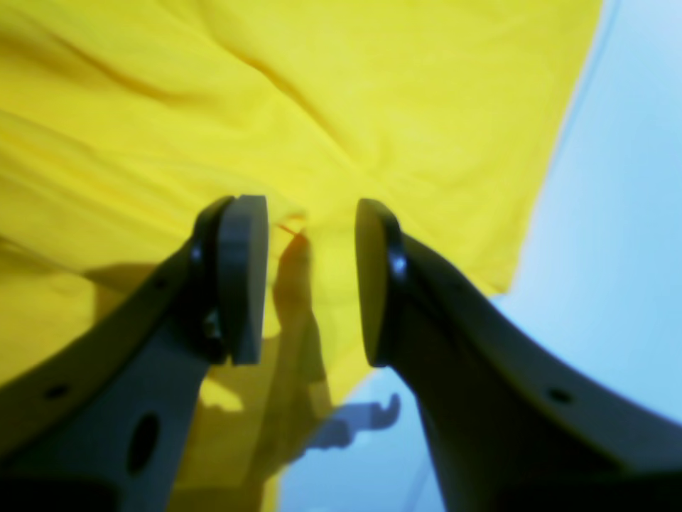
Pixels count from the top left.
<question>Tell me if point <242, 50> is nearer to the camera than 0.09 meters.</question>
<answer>No</answer>
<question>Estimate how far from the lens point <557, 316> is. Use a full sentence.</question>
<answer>Judging by eye, point <557, 316> is 0.212 meters from the camera.</answer>
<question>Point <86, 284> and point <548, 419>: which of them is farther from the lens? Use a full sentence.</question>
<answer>Of point <86, 284> and point <548, 419>, the one farther from the camera is point <86, 284>.</answer>
